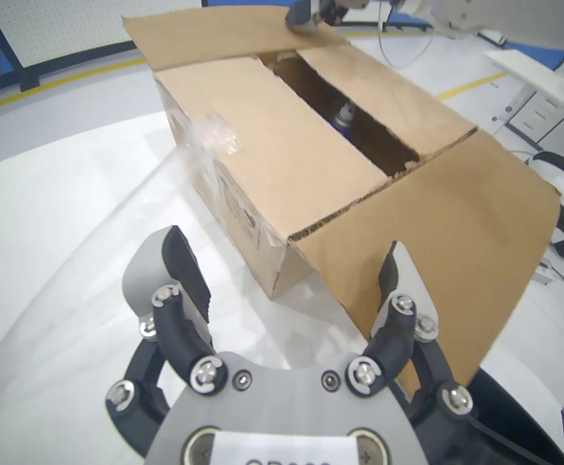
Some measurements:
**Question:** which is deeper the spot at (251, 41) or the spot at (331, 159)
(a) the spot at (251, 41) (b) the spot at (331, 159)
**Answer:** a

**Question:** Which would the camera see as farther away: the spot at (140, 136) or the box located at (273, 146)?
(a) the box located at (273, 146) (b) the spot at (140, 136)
**Answer:** b

**Question:** The spot at (453, 151) — depth?
(a) 32.9 cm (b) 20.7 cm
**Answer:** b

